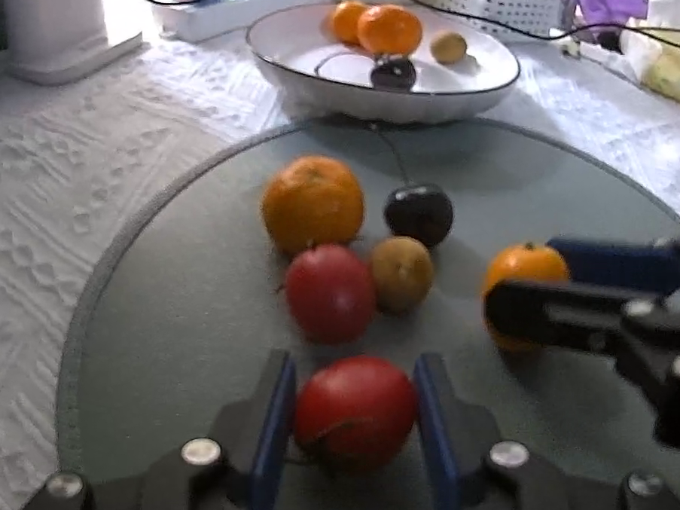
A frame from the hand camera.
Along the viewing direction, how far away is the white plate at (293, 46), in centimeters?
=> 30.0 centimeters.
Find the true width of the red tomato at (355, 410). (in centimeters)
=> 2.8 centimeters.
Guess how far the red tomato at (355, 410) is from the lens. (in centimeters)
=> 10.2 centimeters.
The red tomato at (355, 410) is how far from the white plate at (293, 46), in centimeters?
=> 27.1 centimeters.
